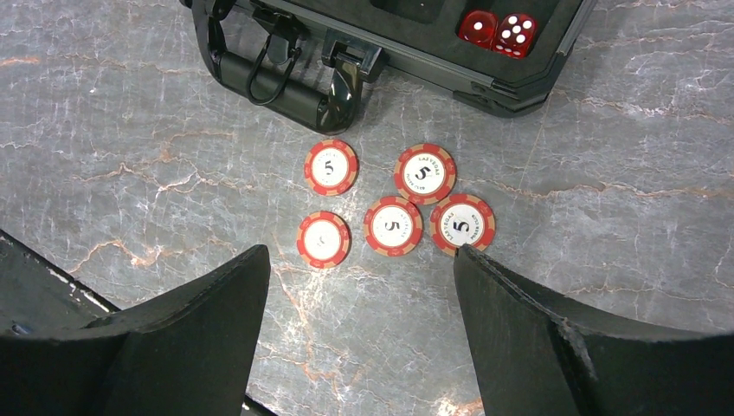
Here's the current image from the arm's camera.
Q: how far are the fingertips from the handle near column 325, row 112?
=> 4.9 inches
